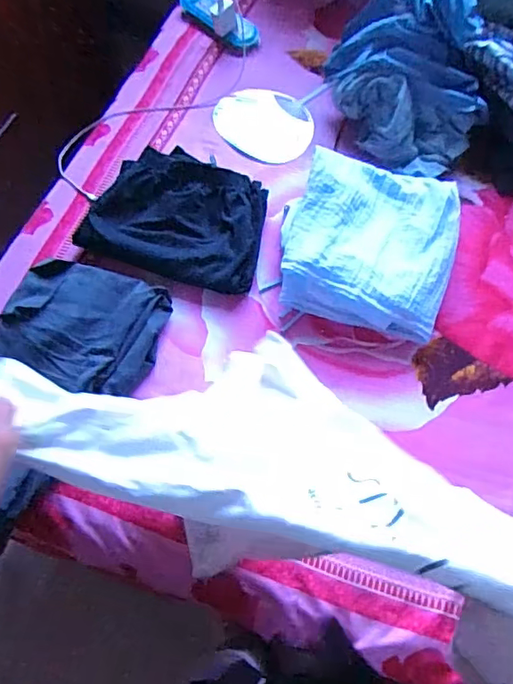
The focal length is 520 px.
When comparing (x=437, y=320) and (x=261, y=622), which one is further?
(x=437, y=320)

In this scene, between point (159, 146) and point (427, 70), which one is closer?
point (427, 70)

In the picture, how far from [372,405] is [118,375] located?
41.7 centimetres

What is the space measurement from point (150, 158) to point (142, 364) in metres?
0.420

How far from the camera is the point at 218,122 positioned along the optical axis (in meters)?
1.211

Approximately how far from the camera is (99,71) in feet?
6.100

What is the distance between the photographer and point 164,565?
30.46 inches

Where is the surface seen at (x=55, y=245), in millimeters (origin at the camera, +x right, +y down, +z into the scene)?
(-386, -185, 1030)

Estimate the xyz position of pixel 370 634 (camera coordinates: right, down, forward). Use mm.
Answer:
(155, 395, 683)

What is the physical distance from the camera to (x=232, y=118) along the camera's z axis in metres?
1.215

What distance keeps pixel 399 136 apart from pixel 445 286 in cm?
38.0

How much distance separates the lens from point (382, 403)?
0.840 metres

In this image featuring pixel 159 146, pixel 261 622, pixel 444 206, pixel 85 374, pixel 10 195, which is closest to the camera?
pixel 261 622

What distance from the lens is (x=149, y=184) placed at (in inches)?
40.41

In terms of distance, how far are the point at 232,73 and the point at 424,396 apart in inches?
35.58

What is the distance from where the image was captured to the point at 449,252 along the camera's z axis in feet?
2.988

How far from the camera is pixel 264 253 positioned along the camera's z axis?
1001 millimetres

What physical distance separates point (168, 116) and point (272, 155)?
0.268 m

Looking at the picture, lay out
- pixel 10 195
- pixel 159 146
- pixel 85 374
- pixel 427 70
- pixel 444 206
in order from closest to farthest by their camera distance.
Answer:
pixel 85 374 < pixel 444 206 < pixel 427 70 < pixel 159 146 < pixel 10 195

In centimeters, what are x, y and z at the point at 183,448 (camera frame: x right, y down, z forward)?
(-5.6, 8.2, 40.0)

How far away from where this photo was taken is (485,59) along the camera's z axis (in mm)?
1059

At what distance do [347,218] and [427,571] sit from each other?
740 mm

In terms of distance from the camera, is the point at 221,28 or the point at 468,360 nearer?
the point at 468,360
